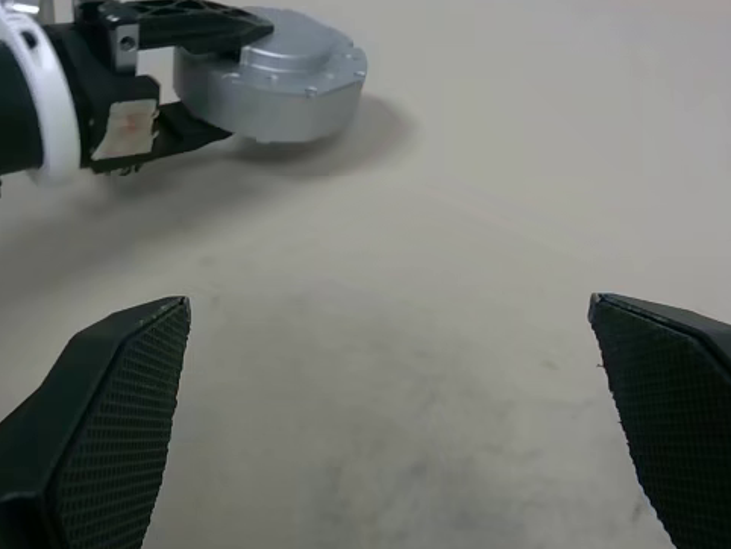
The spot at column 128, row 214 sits 26.6 cm from the camera.
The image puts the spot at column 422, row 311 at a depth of 22.1 cm.
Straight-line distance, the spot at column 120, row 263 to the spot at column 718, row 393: 22.2 cm.
